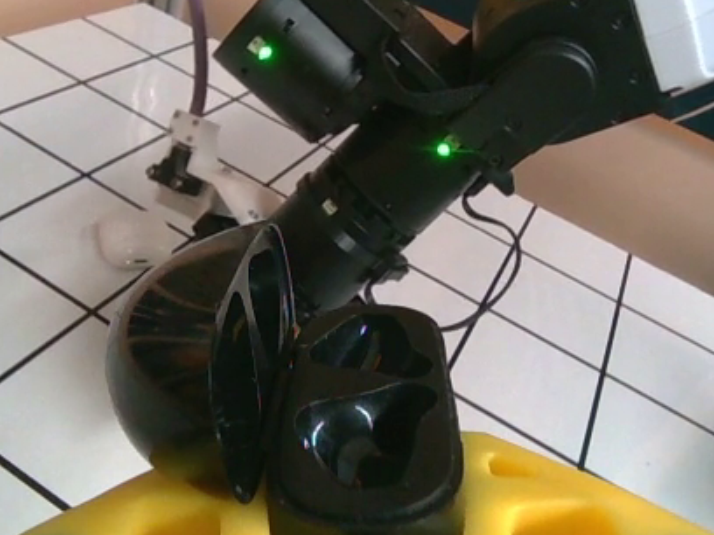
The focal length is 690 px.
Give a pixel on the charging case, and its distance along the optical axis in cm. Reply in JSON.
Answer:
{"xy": [317, 389], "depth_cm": 8.4}

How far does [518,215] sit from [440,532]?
615 mm

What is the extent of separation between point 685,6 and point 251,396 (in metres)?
0.230

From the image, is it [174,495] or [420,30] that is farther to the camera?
[420,30]

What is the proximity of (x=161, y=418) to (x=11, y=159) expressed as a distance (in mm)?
501

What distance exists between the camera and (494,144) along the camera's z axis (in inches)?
10.55

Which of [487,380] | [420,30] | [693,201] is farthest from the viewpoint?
[693,201]

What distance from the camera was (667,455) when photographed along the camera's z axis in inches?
18.70

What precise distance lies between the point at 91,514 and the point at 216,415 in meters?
0.017

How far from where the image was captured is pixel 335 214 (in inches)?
12.12

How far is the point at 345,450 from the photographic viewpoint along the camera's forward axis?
0.082 m

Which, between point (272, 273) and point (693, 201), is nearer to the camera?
point (272, 273)

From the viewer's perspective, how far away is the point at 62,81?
600 mm

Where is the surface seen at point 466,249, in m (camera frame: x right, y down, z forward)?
(0.093, -0.016, 0.591)

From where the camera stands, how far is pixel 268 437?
0.256ft

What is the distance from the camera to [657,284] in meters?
0.640

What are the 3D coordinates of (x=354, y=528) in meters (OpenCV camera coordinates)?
(0.000, 0.024, 0.066)

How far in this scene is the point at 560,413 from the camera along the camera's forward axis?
47.4 centimetres
